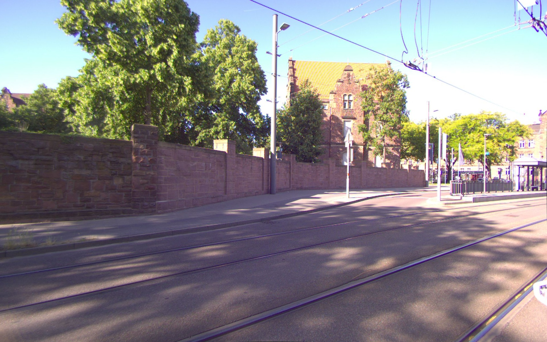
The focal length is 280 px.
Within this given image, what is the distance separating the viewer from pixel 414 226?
823 cm

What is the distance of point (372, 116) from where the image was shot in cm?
4424

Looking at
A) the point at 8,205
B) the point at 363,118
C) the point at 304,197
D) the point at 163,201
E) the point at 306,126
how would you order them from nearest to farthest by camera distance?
1. the point at 8,205
2. the point at 163,201
3. the point at 304,197
4. the point at 306,126
5. the point at 363,118

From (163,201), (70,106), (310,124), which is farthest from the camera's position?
(310,124)

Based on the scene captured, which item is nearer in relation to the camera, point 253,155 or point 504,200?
point 253,155

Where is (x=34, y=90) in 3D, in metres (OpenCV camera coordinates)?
(-51.18, -16.79, 59.49)

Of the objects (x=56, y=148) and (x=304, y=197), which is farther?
(x=304, y=197)

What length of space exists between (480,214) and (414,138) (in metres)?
53.6

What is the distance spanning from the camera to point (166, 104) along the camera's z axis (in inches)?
794

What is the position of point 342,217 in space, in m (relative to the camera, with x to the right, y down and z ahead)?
(2.31, 1.49, 9.69)

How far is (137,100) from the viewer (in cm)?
1767

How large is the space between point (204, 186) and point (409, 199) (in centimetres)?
1141

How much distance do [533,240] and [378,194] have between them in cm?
1318

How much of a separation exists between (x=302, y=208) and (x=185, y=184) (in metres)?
4.57

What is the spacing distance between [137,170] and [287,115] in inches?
773

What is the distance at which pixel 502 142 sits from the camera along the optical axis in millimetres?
45512

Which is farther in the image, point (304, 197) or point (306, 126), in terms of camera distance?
point (306, 126)

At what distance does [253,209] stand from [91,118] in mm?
11424

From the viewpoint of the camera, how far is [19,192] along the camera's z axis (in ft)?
24.1

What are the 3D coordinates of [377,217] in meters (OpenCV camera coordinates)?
(3.61, 1.50, 9.94)

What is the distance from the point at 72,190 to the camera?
797 centimetres

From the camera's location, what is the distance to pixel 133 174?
875cm

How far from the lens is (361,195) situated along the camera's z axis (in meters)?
17.7
